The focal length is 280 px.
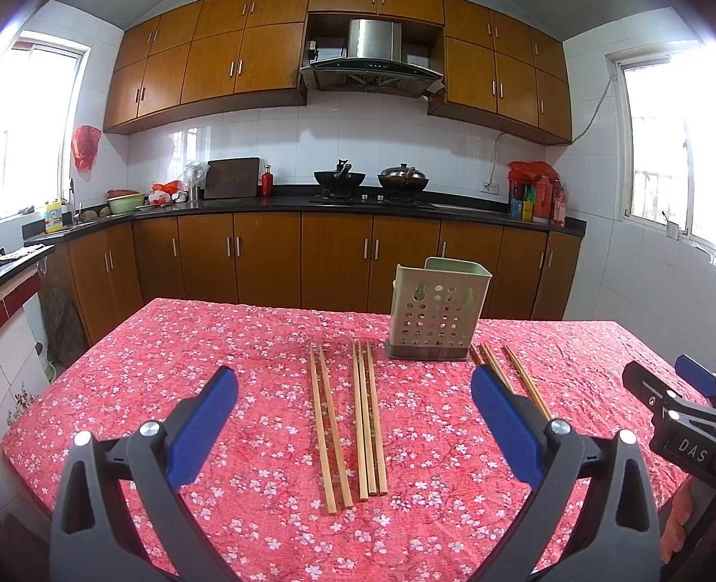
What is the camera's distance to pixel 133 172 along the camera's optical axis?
5.504 feet

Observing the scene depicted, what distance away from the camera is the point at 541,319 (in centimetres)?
173.1

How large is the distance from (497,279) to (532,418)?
68.02 inches

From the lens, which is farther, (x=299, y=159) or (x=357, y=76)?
(x=299, y=159)

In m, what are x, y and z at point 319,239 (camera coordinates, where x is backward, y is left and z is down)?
(-1.448, 0.198, -0.267)

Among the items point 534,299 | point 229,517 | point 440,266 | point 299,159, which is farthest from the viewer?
point 299,159

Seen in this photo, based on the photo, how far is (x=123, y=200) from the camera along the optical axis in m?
1.434

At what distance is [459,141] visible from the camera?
1.796m

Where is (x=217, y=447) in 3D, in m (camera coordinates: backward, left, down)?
(-0.223, 0.139, 0.156)

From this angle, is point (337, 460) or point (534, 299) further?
point (534, 299)

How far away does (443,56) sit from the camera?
1272mm

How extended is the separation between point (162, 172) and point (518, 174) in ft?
9.180

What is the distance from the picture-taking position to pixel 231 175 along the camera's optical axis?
5.676ft

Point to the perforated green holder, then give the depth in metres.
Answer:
[437,310], 0.374 metres

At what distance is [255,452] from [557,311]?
85.87 inches

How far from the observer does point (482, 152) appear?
1828 millimetres

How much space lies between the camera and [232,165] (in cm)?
171.4

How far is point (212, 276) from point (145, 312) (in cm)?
110.6
